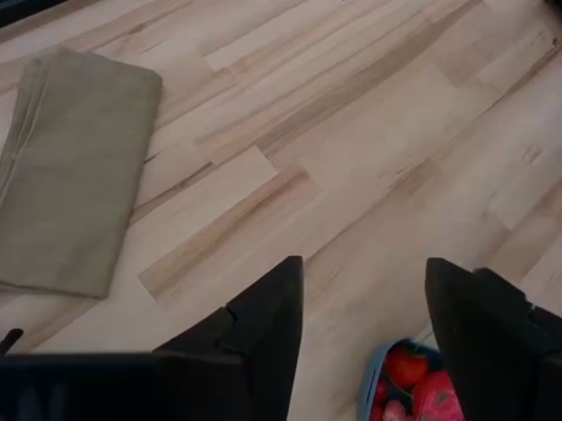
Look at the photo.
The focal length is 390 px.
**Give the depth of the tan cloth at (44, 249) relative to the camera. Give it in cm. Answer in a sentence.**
The estimated depth of the tan cloth at (44, 249) from the camera is 35.0cm.

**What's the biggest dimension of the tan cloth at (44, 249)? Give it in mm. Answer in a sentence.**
The length of the tan cloth at (44, 249) is about 237mm.

